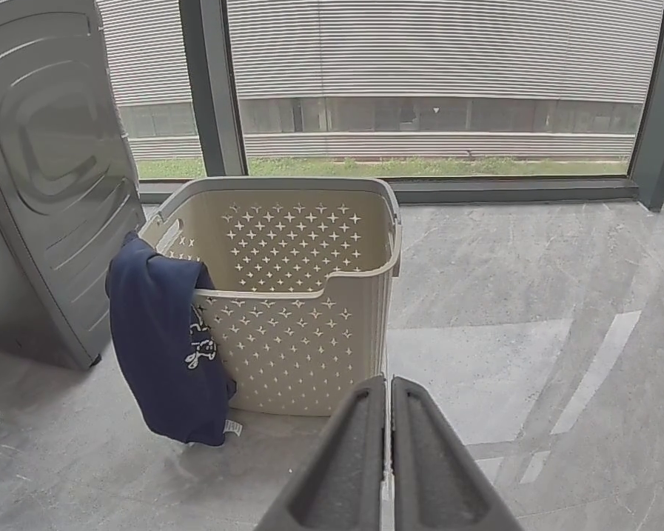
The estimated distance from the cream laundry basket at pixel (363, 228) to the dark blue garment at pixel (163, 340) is thirty-eight centimetres.
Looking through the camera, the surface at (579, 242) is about one hundred centimetres away.
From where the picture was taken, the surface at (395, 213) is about fifty-six centimetres away.
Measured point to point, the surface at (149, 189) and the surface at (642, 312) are one hundred fifty-nine centimetres apart.
